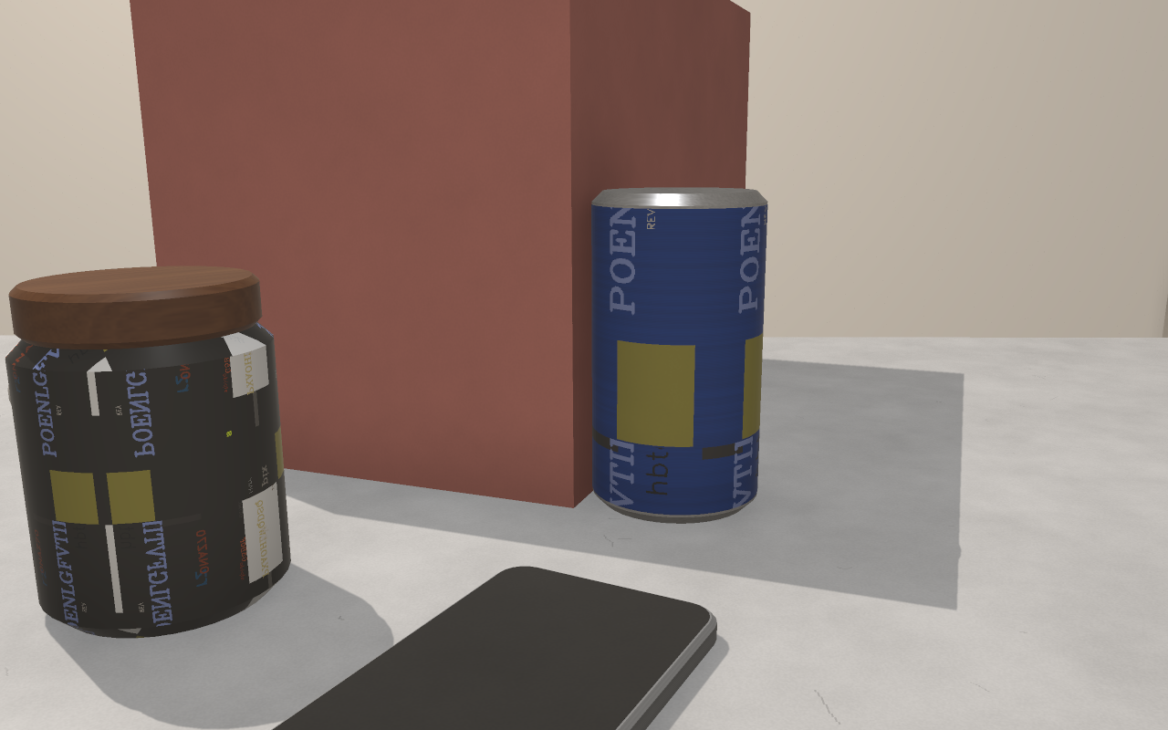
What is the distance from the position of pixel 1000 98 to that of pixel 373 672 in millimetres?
4019

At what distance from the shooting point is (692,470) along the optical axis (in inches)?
13.91

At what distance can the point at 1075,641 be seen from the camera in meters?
0.274

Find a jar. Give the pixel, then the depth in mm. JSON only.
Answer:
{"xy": [148, 446], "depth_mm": 263}

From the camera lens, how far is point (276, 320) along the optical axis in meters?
0.412

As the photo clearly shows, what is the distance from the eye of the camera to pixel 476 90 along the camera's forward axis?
1.171 ft

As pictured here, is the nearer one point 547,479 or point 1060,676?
point 1060,676

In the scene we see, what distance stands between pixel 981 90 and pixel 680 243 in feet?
12.592

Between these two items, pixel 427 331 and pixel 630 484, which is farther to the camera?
pixel 427 331

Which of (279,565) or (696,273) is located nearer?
(279,565)

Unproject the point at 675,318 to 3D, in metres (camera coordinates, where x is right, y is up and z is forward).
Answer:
(0.032, 0.016, 0.341)

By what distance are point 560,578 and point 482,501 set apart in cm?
9.5

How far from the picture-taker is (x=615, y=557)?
1.091 feet

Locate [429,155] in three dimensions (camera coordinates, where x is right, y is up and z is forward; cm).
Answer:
(-5.9, 8.0, 36.9)

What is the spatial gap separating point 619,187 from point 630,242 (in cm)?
6.5

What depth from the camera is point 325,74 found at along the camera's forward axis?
0.379 metres

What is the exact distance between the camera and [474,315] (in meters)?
0.377

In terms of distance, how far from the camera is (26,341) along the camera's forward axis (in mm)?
266
